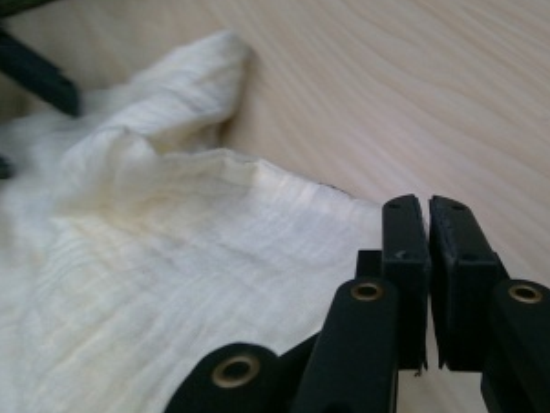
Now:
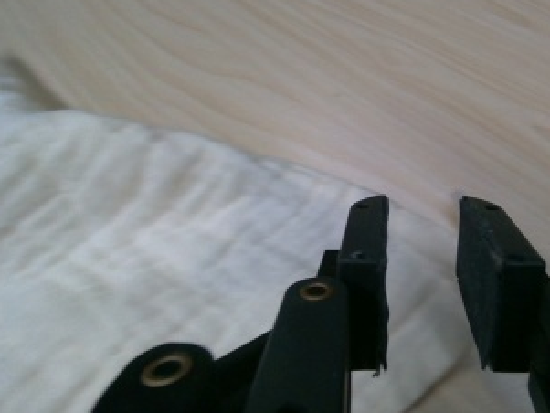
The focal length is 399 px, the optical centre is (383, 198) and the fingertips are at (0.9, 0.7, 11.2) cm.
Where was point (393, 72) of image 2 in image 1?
out of view
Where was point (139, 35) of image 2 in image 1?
[353, 38]
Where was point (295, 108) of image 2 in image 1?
[506, 125]
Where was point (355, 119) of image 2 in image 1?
out of view
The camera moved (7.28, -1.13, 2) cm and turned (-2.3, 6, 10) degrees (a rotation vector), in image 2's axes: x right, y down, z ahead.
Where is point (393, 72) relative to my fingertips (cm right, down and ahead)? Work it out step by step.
Match in image 1: out of view, so can't triangulate
Depth by eye ≈ 18.9 cm
Right of the camera = (x - centre x) × depth / focal length = (393 - 383) × 18.9 / 399 = 0.5 cm
Down from the camera = (y - centre y) × depth / focal length = (72 - 198) × 18.9 / 399 = -6.0 cm
From the fingertips = (right, down, depth) - fingertips = (0.5, -6.0, 18.9) - (0.9, 0.7, 11.2) = (-0.4, -6.7, 7.7) cm
Is that point where the fingertips would close? no
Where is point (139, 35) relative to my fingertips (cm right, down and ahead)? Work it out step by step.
Match in image 1: (353, 38)
Lens distortion: small
Corrected for the turn = (353, 38) rotated by (2.3, -6, -10) degrees = (280, 28)
Disparity in x = 280 - 139 = 141 px
Pixels from centre = 280 - 383 = -103 px
Depth = (focal length × move right - pixels from centre × move ahead) / disparity = (399 × 7.28 - (-103) × 2) / 141 = (2904.72 - (-206)) / 141 = 3110.72 / 141 = 22.1 cm
Right of the camera ≈ -13.6 cm
Down from the camera ≈ -9.2 cm
From the fingertips = (right, down, depth) - fingertips = (-13.6, -9.2, 22.1) - (0.9, 0.7, 11.2) = (-14.5, -9.9, 10.9) cm
Is that point where the fingertips would close? no
